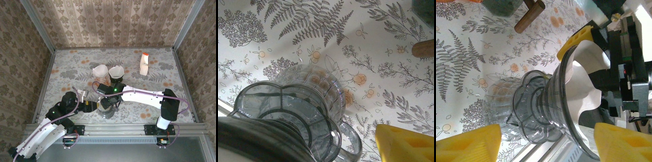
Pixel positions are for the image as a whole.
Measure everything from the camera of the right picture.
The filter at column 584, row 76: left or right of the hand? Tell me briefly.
Horizontally, the filter at column 584, row 76 is offset from the gripper to the right.

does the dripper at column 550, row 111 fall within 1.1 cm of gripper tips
nope

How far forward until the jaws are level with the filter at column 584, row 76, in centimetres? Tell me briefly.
The approach-axis offset between the TCP and the filter at column 584, row 76 is 3.2 cm.

